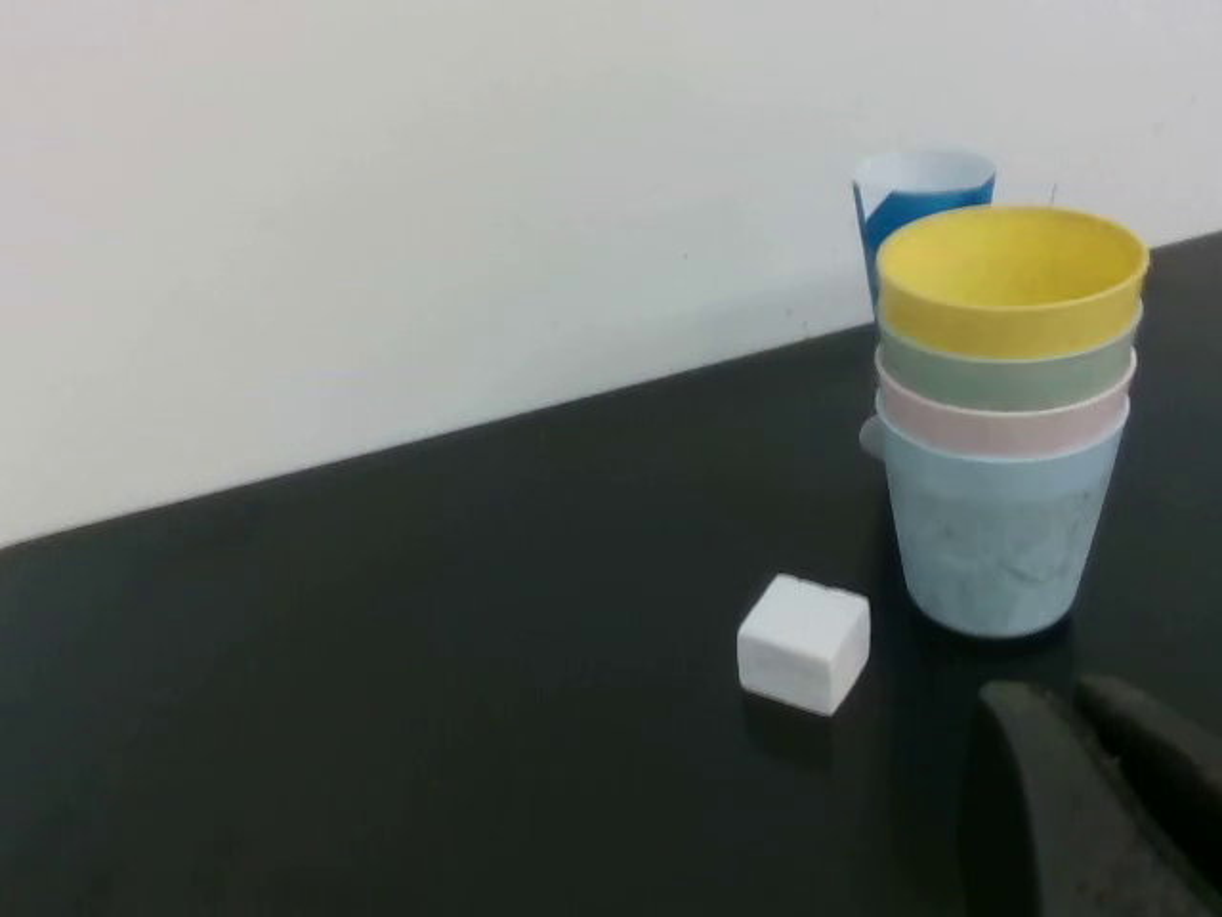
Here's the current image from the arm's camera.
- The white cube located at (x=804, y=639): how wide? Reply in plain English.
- roughly 45 millimeters
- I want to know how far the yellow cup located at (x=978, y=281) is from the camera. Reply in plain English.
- 405 millimeters.
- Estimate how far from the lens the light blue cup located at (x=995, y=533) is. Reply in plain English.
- I'd say 400 millimeters.
